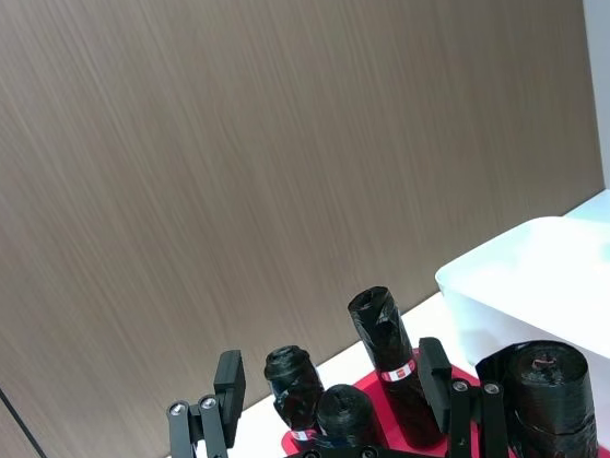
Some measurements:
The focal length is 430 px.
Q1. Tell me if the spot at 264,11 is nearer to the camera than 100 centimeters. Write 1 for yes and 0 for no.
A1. 1

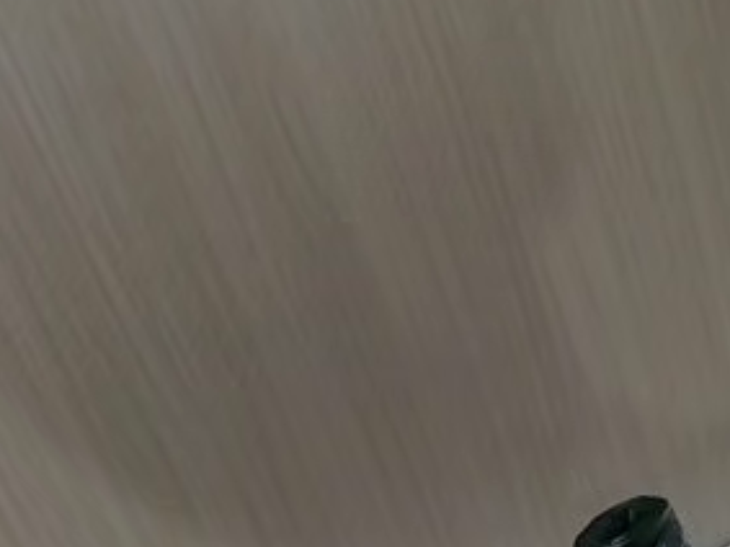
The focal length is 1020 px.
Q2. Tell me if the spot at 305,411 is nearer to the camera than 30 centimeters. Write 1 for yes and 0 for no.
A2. 0

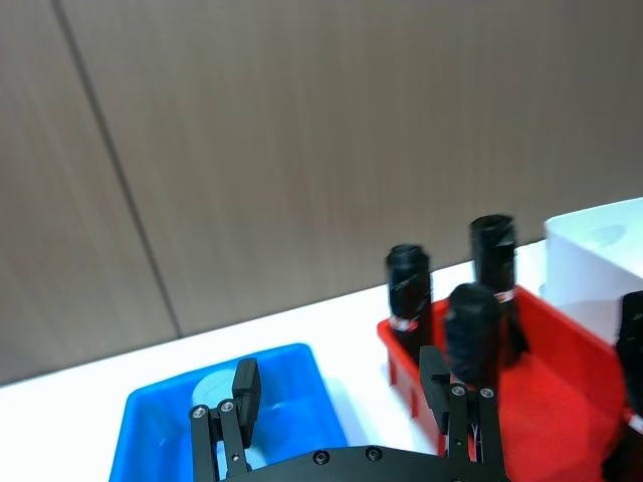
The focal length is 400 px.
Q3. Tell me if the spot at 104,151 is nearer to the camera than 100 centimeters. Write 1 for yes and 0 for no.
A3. 1

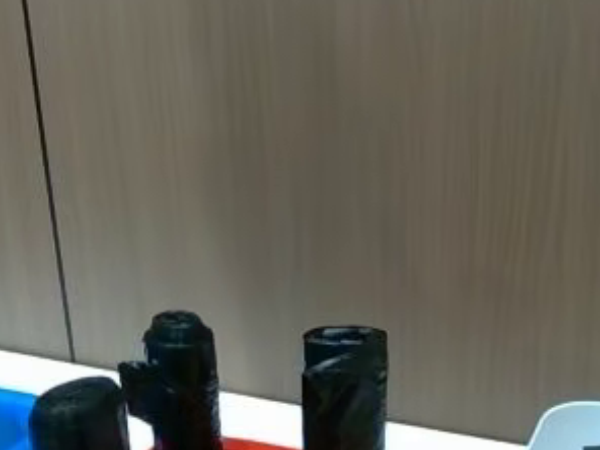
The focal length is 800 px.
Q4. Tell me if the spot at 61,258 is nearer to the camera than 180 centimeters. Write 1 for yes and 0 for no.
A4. 1

